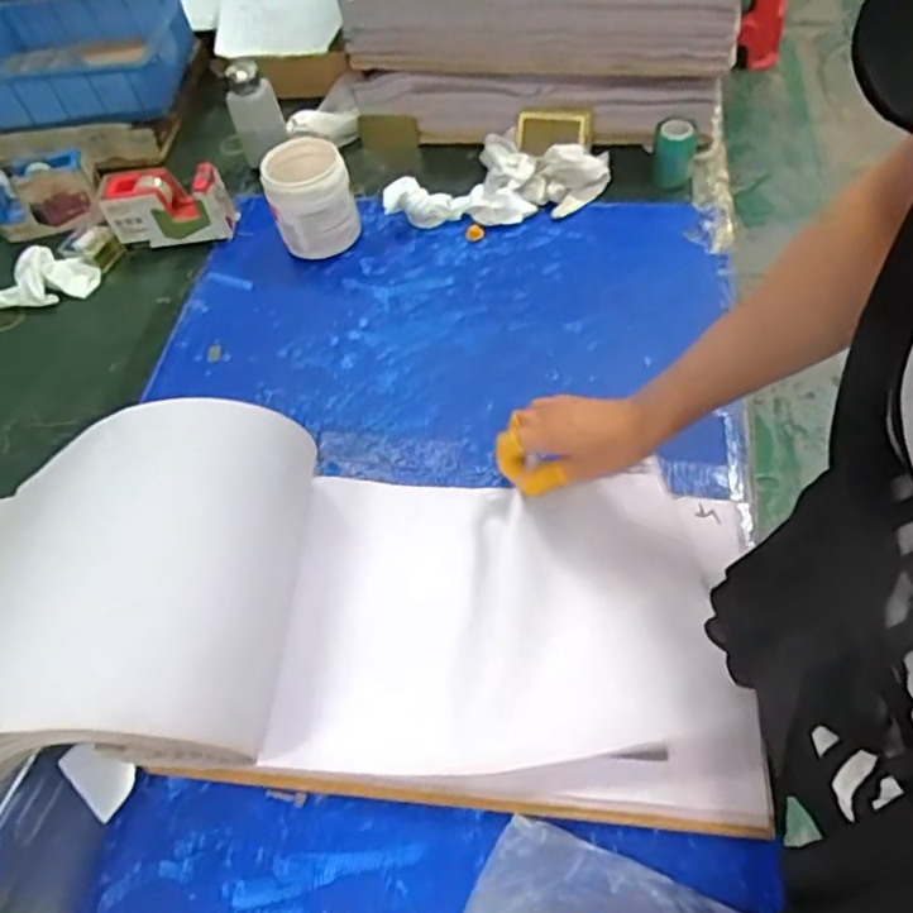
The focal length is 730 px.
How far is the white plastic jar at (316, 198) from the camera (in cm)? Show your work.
Opposite edges: (290, 138), (331, 258)
Actual size ≈ 15.0 cm
Size in the image = √((331 - 290)² + (258 - 138)²) = 127 px
Depth = focal length · actual size / size in the image = 730 · 15.0 / 127 = 86.2 cm
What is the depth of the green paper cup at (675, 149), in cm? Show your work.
Opposite edges: (679, 118), (668, 190)
Actual size ≈ 8.9 cm
Size in the image = √((679 - 668)² + (190 - 118)²) = 73 px
Depth = focal length · actual size / size in the image = 730 · 8.9 / 73 = 89.0 cm
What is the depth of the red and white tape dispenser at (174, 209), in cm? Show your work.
Opposite edges: (103, 214), (232, 200)
Actual size ≈ 16.3 cm
Size in the image = √((232 - 103)² + (214 - 200)²) = 130 px
Depth = focal length · actual size / size in the image = 730 · 16.3 / 130 = 91.5 cm
